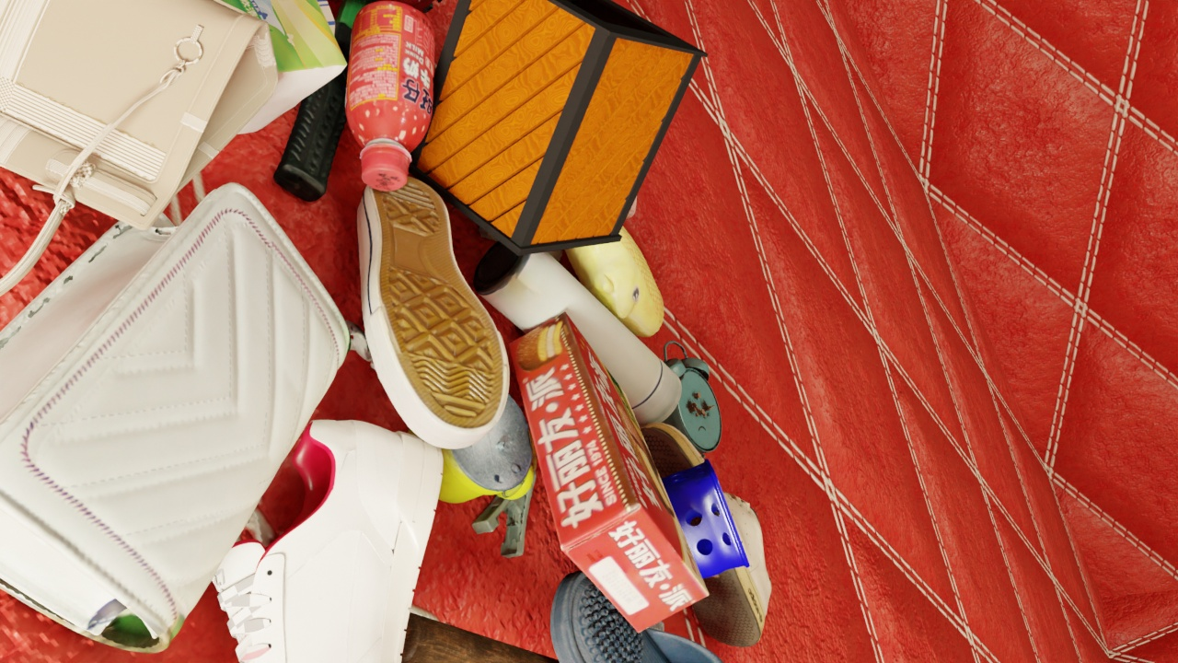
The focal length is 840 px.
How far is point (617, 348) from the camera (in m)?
0.729
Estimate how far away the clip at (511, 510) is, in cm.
65.5
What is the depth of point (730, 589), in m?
0.778
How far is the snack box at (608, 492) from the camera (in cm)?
63.7
